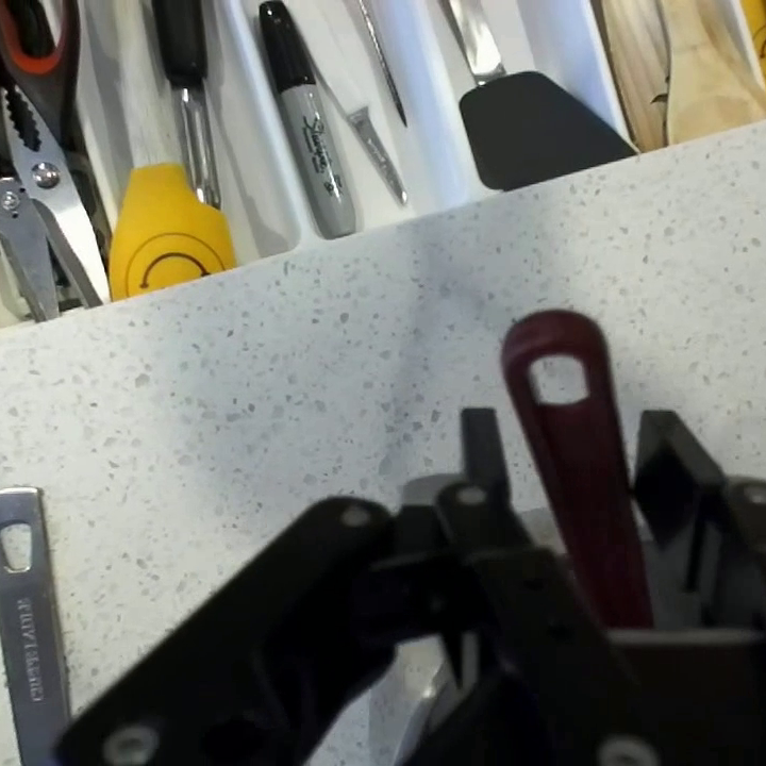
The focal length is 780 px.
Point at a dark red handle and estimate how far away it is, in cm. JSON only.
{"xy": [585, 469], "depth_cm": 16.8}
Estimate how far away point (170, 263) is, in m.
0.382
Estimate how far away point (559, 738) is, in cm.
7.1
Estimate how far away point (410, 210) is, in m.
0.454
